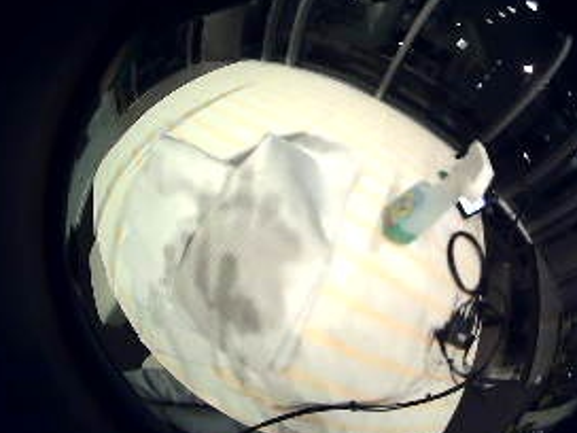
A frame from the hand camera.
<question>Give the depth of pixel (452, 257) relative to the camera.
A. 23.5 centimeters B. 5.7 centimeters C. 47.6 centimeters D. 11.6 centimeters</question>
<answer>A</answer>
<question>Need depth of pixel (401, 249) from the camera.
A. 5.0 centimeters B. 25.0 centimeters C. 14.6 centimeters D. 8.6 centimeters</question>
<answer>B</answer>
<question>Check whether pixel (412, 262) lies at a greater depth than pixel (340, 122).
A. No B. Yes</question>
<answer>A</answer>
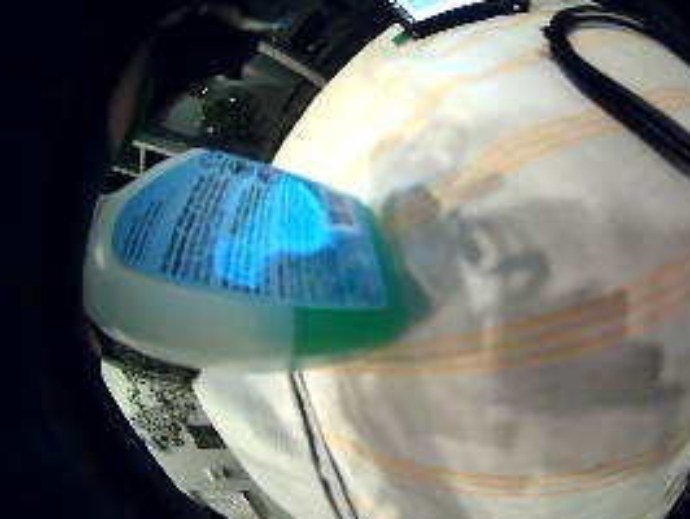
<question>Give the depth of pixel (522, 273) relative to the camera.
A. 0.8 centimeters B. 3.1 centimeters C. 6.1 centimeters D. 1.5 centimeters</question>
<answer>C</answer>
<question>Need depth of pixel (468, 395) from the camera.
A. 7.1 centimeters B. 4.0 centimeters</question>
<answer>A</answer>
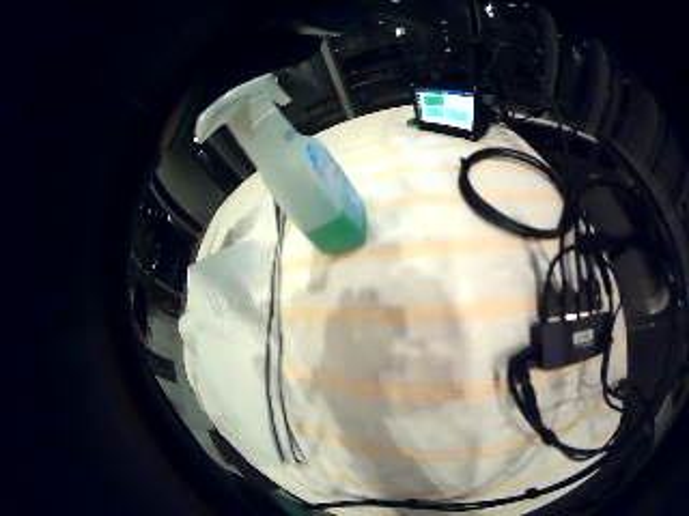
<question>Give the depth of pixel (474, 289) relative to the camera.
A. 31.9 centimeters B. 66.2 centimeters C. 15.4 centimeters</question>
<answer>C</answer>
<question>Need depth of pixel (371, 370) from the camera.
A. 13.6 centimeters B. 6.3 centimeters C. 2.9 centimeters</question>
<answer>A</answer>
